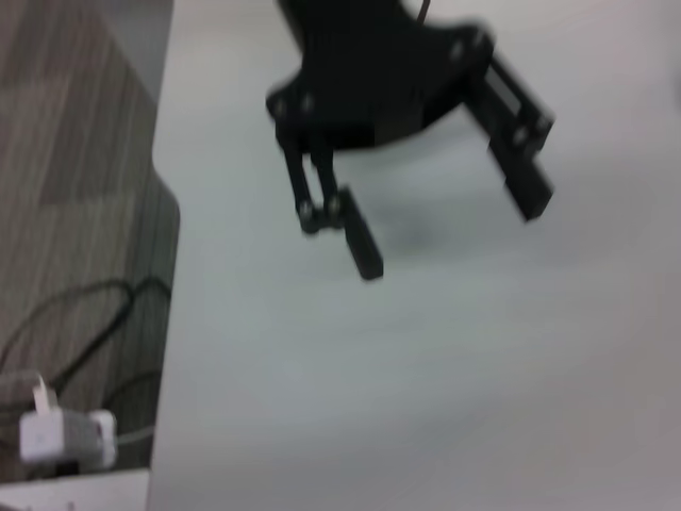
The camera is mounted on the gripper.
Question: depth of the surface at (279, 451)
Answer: Around 29.2 cm.

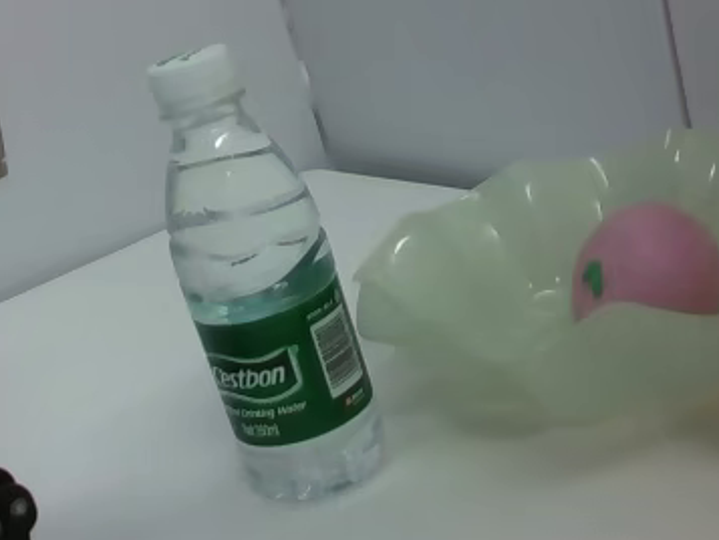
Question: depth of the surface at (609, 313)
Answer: Around 42.3 cm.

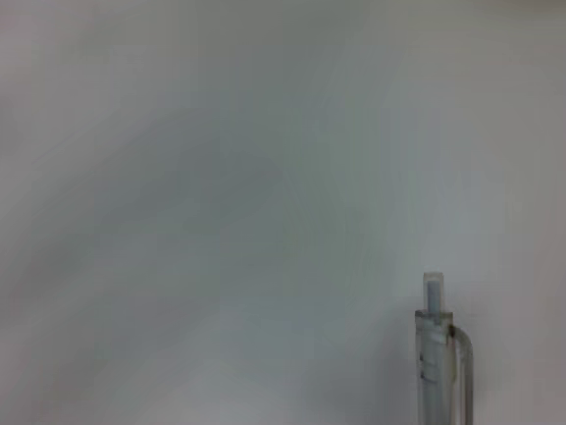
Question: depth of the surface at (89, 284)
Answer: Around 25.8 cm.

